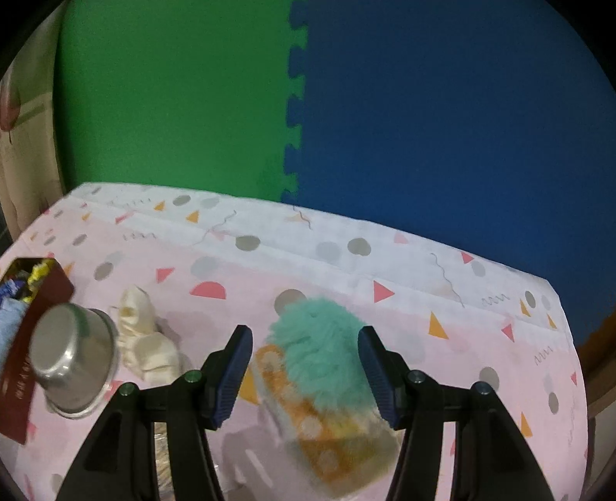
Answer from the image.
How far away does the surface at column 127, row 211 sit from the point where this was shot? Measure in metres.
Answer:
The camera is 0.328 m from the surface at column 127, row 211.
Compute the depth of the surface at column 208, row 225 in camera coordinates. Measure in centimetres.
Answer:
The depth is 30.7 cm.
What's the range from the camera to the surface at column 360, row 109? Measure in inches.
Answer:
Maybe 10.3 in.
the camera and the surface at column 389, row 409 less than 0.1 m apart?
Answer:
Yes
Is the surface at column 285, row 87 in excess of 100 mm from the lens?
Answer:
Yes
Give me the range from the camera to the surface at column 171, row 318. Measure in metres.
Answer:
The depth is 0.194 m.
